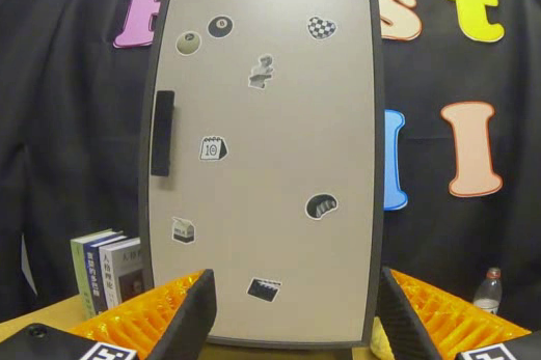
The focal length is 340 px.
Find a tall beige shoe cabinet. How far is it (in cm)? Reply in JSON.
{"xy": [267, 148], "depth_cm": 50.3}
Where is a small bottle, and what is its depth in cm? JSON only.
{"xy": [487, 291], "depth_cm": 59.4}
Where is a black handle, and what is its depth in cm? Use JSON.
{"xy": [162, 132], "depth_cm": 49.0}
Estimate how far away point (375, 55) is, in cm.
50.9
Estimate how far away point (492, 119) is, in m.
0.893
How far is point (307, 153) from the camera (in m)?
0.502
